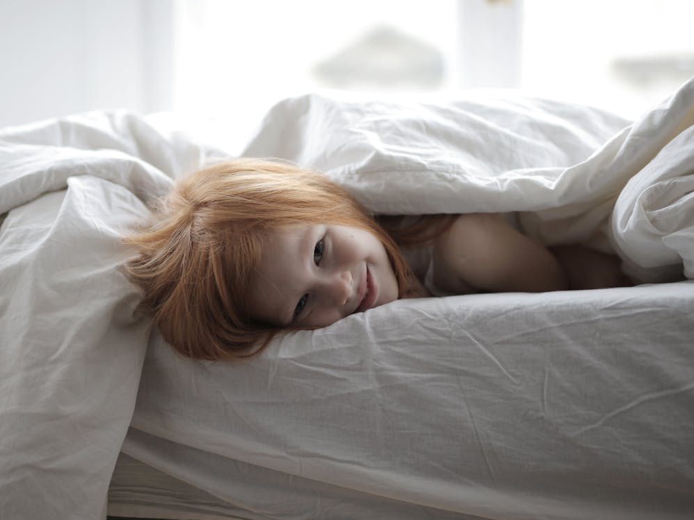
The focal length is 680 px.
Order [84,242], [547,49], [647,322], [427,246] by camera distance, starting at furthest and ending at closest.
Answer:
1. [547,49]
2. [427,246]
3. [84,242]
4. [647,322]

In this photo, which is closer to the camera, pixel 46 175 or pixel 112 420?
pixel 112 420

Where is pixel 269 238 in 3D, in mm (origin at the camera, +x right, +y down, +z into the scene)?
(-84, -23, 729)

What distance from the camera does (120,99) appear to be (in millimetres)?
1762

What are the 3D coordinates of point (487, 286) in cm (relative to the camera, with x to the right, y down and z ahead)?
(18, 3, 85)

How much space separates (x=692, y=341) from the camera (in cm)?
56

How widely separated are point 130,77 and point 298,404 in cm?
140

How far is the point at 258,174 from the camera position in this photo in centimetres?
80

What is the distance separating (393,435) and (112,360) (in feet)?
0.89

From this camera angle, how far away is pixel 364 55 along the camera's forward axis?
178cm

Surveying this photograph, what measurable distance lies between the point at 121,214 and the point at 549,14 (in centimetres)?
133

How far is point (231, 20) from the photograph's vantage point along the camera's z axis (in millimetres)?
1762

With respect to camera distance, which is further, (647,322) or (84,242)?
(84,242)

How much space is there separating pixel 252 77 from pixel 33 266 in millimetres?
1229

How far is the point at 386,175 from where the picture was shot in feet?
2.55

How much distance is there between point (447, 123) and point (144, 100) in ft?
3.88

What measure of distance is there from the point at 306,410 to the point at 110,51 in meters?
1.43

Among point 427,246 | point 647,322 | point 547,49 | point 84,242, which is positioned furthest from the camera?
point 547,49

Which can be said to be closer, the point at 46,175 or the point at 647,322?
the point at 647,322

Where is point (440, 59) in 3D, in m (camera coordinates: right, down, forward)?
(0.24, -0.53, 1.78)

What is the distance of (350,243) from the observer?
2.52 ft

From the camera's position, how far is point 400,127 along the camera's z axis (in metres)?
0.83

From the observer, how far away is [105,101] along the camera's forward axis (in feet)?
5.73
